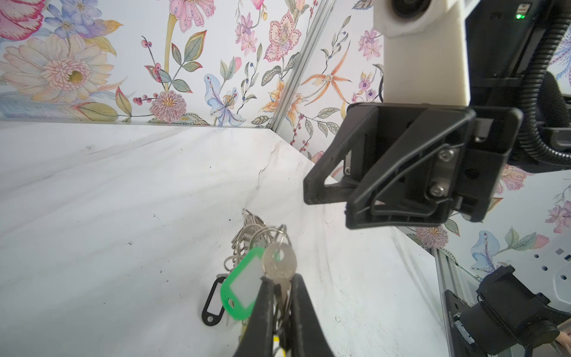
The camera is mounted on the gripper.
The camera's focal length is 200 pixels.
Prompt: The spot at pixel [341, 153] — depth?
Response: About 12.1 cm

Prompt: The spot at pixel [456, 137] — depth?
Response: About 10.6 cm

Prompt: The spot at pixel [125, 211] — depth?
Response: About 27.6 cm

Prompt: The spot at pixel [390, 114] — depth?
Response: About 13.5 cm

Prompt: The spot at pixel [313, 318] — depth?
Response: About 6.8 cm

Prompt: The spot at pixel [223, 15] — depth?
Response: About 49.6 cm

